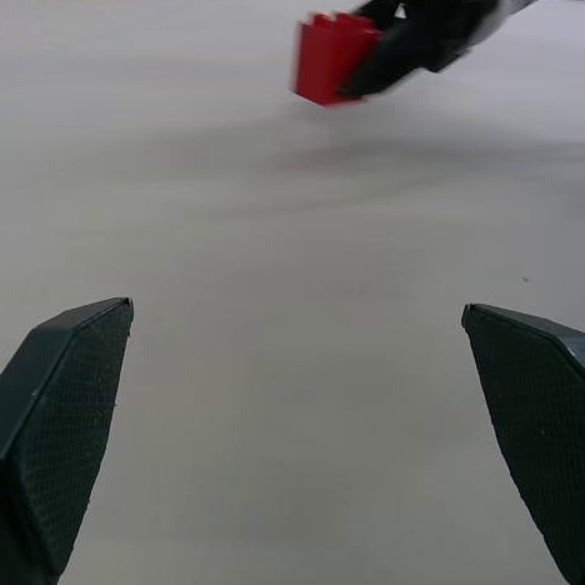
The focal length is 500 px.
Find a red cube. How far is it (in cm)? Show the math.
Location: (330, 56)
Edges: (297, 42), (355, 67)
Apparent span = sqrt((355 - 297)^2 + (67 - 42)^2) = 63 px
True span ≈ 3.9 cm
Distance = focal length * true span / apparent span = 500 * 3.9 / 63 = 31.0 cm
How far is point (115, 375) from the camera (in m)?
0.091
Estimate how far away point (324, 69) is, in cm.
29.0
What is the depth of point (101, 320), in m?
0.085
